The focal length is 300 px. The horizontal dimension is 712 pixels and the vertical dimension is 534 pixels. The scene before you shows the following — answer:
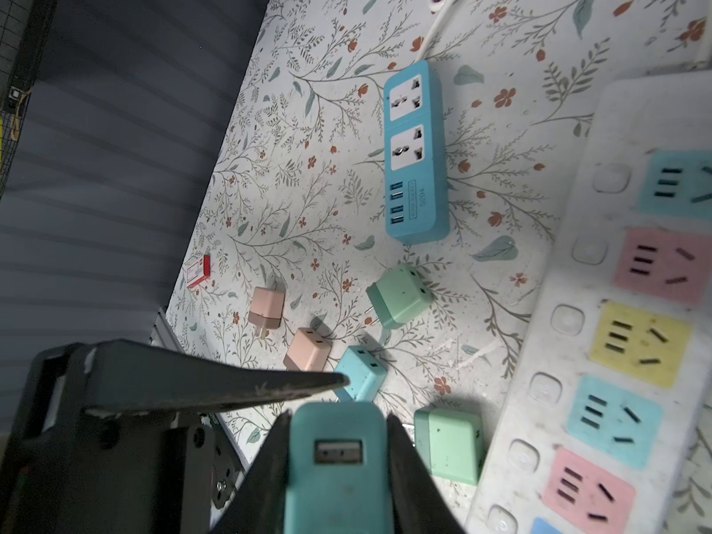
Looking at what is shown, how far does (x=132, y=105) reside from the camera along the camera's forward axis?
48.9 cm

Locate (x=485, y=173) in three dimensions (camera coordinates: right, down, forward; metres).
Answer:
(0.111, -0.076, 0.264)

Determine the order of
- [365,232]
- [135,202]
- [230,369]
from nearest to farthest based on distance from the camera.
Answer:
[230,369] < [365,232] < [135,202]

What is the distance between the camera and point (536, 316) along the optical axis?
0.201 metres

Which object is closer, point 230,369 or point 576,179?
point 230,369

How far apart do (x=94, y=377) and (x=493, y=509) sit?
231 mm

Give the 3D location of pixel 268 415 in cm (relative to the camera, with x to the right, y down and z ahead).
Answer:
(-11.3, 17.8, 38.2)

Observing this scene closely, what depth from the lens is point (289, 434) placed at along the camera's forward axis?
0.078m

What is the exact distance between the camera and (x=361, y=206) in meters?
0.343

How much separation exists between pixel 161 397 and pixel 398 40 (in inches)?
15.57

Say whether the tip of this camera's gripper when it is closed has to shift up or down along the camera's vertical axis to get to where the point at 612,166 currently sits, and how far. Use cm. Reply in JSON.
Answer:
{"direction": "up", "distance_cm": 10.5}

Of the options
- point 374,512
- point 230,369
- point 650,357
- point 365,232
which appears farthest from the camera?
point 365,232

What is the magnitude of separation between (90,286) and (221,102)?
0.418 metres

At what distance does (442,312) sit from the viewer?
0.270 m

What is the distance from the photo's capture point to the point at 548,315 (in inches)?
7.78

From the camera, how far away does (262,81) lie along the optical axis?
520 mm

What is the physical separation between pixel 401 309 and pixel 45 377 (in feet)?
0.725

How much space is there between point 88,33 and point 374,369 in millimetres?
612

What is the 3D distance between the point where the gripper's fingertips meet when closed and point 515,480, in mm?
164

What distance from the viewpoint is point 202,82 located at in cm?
54.8

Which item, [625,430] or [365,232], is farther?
[365,232]

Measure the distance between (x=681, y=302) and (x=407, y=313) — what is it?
0.160m

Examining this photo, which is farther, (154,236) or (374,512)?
(154,236)

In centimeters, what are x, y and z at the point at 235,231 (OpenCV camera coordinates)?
(-20.7, -5.7, 50.0)

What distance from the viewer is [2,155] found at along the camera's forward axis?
12.24 inches

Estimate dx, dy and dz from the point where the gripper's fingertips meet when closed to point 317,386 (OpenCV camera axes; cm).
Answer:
(-0.7, -1.1, 0.5)

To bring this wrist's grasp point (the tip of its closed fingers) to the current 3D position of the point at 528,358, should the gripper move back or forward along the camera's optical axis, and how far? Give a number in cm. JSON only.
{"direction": "forward", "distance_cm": 10.5}
